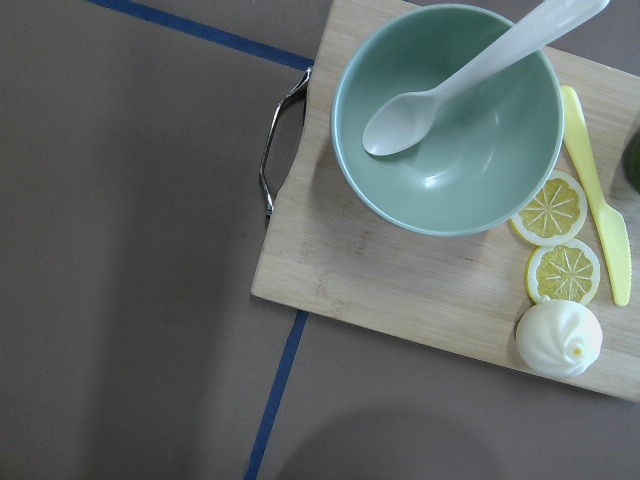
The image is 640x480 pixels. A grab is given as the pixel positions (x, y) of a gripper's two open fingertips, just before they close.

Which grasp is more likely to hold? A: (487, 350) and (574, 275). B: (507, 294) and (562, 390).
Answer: B

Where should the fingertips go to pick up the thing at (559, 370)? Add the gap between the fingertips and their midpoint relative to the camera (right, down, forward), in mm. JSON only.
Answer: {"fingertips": [[521, 381], [576, 287]], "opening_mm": 83, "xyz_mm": [173, 73, 352]}

